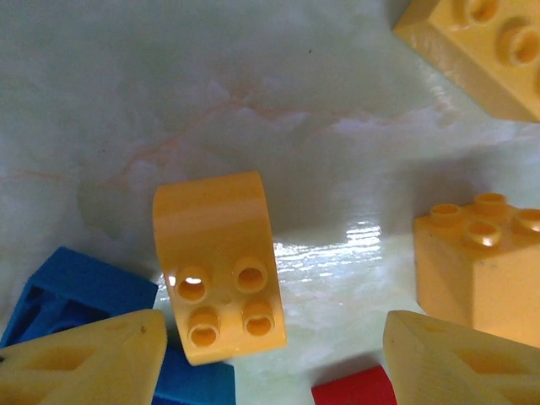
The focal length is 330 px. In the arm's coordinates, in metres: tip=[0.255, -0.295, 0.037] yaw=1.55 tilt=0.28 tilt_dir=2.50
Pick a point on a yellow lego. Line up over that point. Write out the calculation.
Yellow lego: pixel (213, 234)
Where the gripper would land: (273, 303)
Offset right in the picture ≈ -0.015 m
Offset up in the picture ≈ 0.022 m
Picture right, in the arm's axes = (cos(yaw), sin(yaw)) = (cos(1.55), sin(1.55)) = (0.021, 1.000)
Picture up, in the arm's axes = (-sin(yaw), cos(yaw)) = (-1.000, 0.021)
Move = offset right × picture right + offset up × picture up = -0.015 × (0.021, 1.000) + 0.022 × (-1.000, 0.021) = (-0.022, -0.015) m
Target = tip + move = (0.255, -0.295) + (-0.022, -0.015) = (0.233, -0.310) m
Distance to move = √((-0.022)² + (-0.015)²) = 0.027 m
Lined up before moving (within 0.02 m)? 0.027 ≥ 0.02, so no
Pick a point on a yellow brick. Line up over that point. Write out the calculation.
Yellow brick: pixel (477, 251)
Where the gripper would land: (273, 303)
Offset right in the picture ≈ 0.058 m
Offset up in the picture ≈ 0.016 m
Picture right, in the arm's axes = (cos(yaw), sin(yaw)) = (cos(1.55), sin(1.55)) = (0.021, 1.000)
Picture up, in the arm's axes = (-sin(yaw), cos(yaw)) = (-1.000, 0.021)
Move = offset right × picture right + offset up × picture up = 0.058 × (0.021, 1.000) + 0.016 × (-1.000, 0.021) = (-0.015, 0.058) m
Target = tip + move = (0.255, -0.295) + (-0.015, 0.058) = (0.240, -0.237) m
Distance to move = √((-0.015)² + 0.058²) = 0.060 m
Lined up before moving (within 0.02 m)? 0.060 ≥ 0.02, so no
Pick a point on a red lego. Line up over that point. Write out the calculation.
Red lego: pixel (368, 387)
Where the gripper would land: (273, 303)
Offset right in the picture ≈ 0.041 m
Offset up in the picture ≈ -0.052 m
Picture right, in the arm's axes = (cos(yaw), sin(yaw)) = (cos(1.55), sin(1.55)) = (0.021, 1.000)
Picture up, in the arm's axes = (-sin(yaw), cos(yaw)) = (-1.000, 0.021)
Move = offset right × picture right + offset up × picture up = 0.041 × (0.021, 1.000) + (-0.052) × (-1.000, 0.021) = (0.053, 0.040) m
Target = tip + move = (0.255, -0.295) + (0.053, 0.040) = (0.308, -0.255) m
Distance to move = √(0.053² + 0.040²) = 0.066 m
Lined up before moving (within 0.02 m)? 0.066 ≥ 0.02, so no
